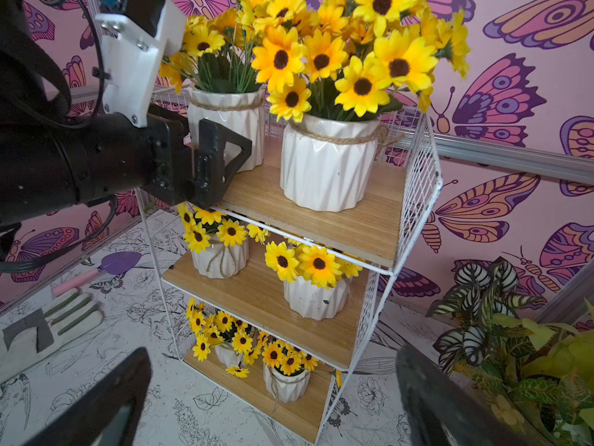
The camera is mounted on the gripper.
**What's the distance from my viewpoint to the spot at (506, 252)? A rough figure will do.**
58 centimetres

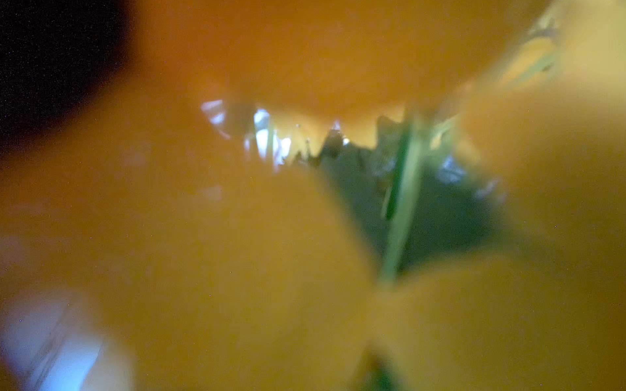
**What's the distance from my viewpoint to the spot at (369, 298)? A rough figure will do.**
9 centimetres

